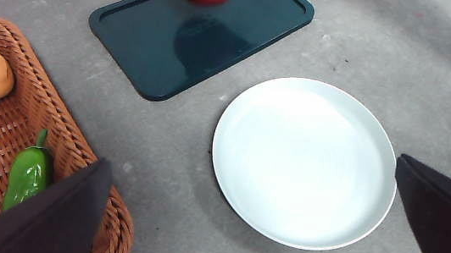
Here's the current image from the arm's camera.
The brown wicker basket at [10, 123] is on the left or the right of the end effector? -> left
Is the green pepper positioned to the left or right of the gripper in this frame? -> left
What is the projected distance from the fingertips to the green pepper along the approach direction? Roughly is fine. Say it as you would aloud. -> seventeen centimetres
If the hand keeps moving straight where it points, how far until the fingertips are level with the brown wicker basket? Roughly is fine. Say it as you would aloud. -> twenty-three centimetres
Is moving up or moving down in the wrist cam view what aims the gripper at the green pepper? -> down
